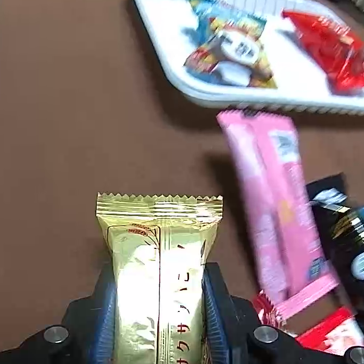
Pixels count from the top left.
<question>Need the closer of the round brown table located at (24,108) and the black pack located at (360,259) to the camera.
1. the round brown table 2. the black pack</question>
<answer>2</answer>
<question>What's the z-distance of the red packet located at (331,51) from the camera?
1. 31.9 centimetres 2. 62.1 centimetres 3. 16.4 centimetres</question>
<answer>1</answer>
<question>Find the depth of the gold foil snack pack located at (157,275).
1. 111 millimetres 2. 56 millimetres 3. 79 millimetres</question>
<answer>1</answer>
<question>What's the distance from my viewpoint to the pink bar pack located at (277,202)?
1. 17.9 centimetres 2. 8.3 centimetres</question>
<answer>1</answer>
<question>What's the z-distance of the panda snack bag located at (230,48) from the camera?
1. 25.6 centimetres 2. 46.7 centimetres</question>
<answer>1</answer>
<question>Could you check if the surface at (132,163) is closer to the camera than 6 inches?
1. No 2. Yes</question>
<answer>1</answer>
